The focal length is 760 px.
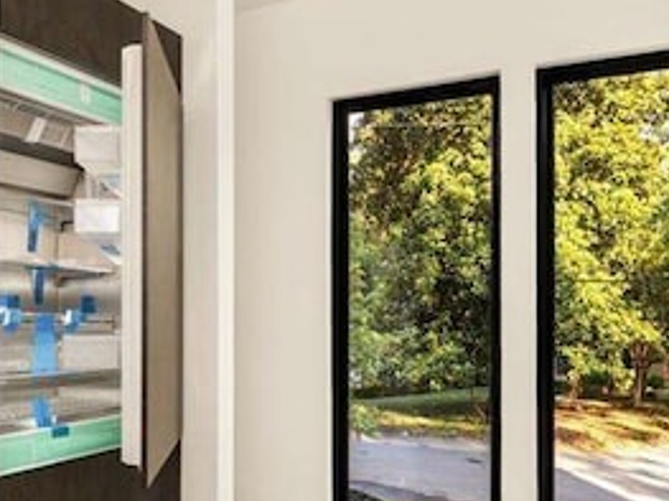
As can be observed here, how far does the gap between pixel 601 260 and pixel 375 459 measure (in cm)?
148

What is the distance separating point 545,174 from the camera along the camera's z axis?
3693 mm

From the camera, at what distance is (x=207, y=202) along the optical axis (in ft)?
9.55

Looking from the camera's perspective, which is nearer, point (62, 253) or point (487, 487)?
point (62, 253)

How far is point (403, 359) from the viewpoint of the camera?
13.0ft

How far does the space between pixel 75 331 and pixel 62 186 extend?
52 cm

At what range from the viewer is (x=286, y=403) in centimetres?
406

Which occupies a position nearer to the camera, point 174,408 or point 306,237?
point 174,408

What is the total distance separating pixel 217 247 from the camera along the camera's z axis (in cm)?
289

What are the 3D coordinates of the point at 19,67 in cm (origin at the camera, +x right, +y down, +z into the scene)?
(-95, -55, 221)

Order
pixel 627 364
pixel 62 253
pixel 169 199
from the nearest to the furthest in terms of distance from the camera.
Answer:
1. pixel 169 199
2. pixel 62 253
3. pixel 627 364

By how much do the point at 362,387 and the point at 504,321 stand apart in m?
0.85

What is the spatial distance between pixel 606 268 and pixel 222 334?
1.79 metres

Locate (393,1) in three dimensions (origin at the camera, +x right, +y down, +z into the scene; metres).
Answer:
(0.26, -1.23, 3.99)

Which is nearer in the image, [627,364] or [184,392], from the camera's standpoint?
[184,392]

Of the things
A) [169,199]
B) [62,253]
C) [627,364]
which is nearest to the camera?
[169,199]

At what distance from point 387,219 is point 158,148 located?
7.31 ft

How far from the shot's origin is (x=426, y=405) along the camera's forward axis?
390 centimetres

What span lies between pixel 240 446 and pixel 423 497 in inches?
40.6

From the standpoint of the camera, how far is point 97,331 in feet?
8.69

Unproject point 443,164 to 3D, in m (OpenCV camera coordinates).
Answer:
(0.52, -0.41, 3.96)

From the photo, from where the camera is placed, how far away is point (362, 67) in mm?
4022

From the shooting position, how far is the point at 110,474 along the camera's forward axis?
8.14 ft
